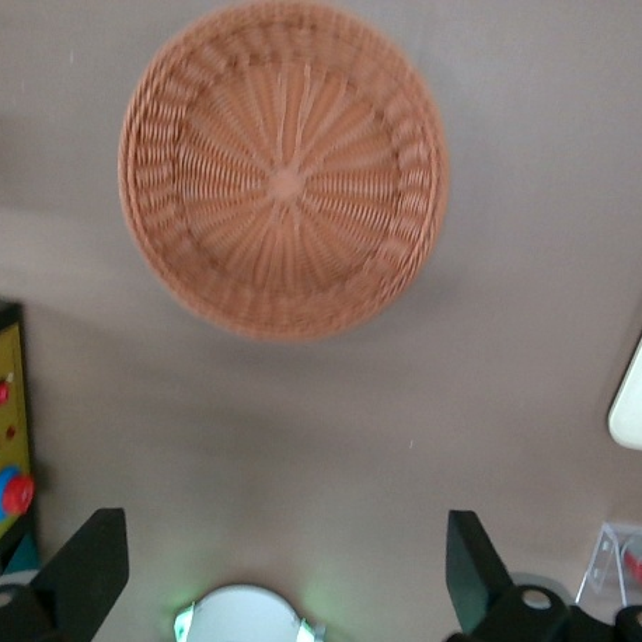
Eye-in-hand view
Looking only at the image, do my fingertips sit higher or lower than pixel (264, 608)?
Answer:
Higher
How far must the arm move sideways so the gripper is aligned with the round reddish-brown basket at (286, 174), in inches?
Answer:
1.1 in to the left
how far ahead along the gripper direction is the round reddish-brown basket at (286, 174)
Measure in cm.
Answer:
Around 38.8 cm
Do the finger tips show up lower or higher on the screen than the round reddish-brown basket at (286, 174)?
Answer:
Lower
